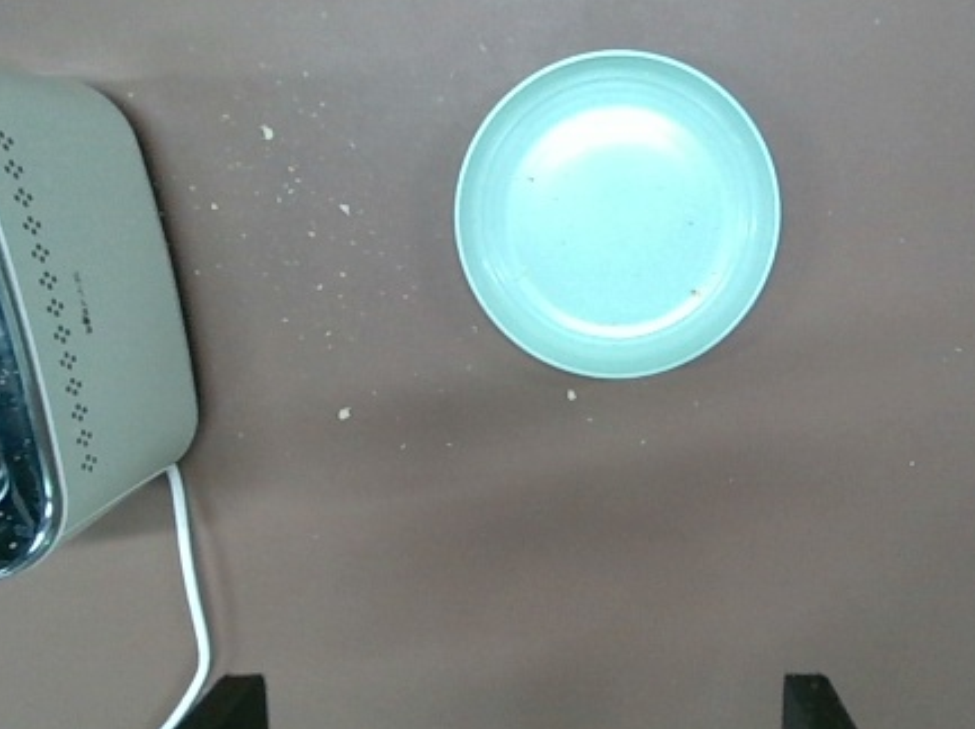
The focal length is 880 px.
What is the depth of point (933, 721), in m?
0.642
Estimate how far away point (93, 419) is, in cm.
43.8
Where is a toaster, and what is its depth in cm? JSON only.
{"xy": [23, 358], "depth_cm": 39.3}
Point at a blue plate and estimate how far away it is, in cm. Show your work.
Pixel: (618, 205)
Edge pixels: (616, 52), (616, 376)
Size in the image = 376 - 52 = 324 px
Actual size ≈ 19.9 cm
Distance from the camera = focal length * actual size / size in the image = 880 * 19.9 / 324 = 54.0 cm
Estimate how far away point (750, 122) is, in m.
0.520
